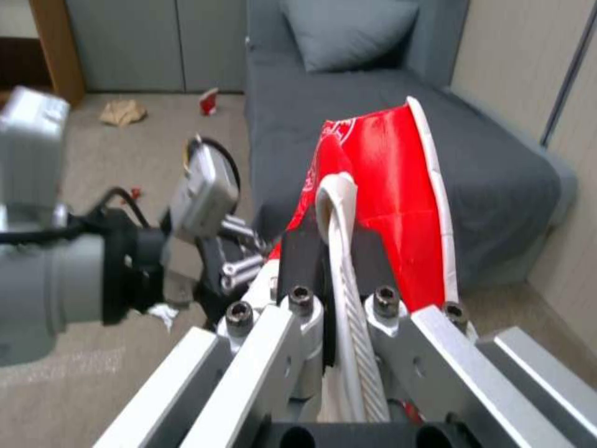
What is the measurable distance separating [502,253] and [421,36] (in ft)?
2.348

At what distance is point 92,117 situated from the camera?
1562 mm

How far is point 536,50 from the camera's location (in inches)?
32.65

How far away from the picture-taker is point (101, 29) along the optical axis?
5.504ft

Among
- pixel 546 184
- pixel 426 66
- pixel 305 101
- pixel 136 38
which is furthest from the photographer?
pixel 136 38

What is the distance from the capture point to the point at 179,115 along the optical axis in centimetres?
166.5

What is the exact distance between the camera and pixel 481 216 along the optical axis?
2.186 feet

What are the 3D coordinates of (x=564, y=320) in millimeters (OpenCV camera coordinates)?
(717, 195, 803)

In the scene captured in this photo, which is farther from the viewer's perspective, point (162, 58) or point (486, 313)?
point (162, 58)

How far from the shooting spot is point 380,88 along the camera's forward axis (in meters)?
1.054

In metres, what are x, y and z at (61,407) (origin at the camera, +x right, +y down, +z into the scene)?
(-0.452, 0.263, 0.576)

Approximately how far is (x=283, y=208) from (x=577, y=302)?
2.589 ft

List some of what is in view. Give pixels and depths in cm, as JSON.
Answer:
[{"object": "tan paper bag", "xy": [123, 112], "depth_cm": 154.8}, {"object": "red cup", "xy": [209, 101], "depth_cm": 168.2}]

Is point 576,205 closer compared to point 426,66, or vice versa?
point 576,205

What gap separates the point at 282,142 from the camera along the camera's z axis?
70.6 centimetres

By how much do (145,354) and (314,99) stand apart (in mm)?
690

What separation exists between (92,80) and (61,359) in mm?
1595

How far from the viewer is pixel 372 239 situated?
4.52 inches
